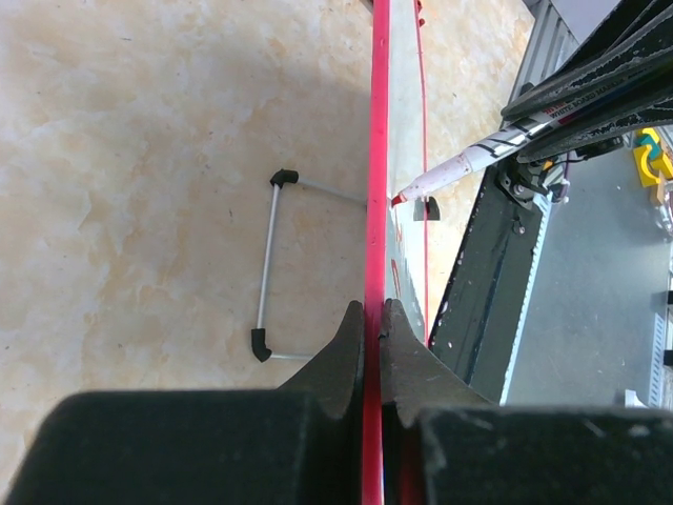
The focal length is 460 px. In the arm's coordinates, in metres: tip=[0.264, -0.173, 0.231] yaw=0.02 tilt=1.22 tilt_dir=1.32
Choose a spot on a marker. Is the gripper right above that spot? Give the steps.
Marker: at (509, 139)
Going straight down, the gripper lands at: (198, 344)
Offset right in the image ≈ 0.040 m
Offset up in the image ≈ 0.063 m
Image right, in the arm's axes = (cos(yaw), sin(yaw)) = (cos(0.02), sin(0.02)) = (1.000, 0.020)
Image up, in the arm's axes = (-sin(yaw), cos(yaw)) = (-0.020, 1.000)
Move = offset right × image right + offset up × image up = 0.040 × (1.000, 0.020) + 0.063 × (-0.020, 1.000) = (0.039, 0.064) m
New position = tip + move = (0.264, -0.173) + (0.039, 0.064) = (0.303, -0.109) m
Distance to move = √(0.039² + 0.064²) = 0.075 m
Lined up (within 0.02 m)? 0.075 ≥ 0.02, so no
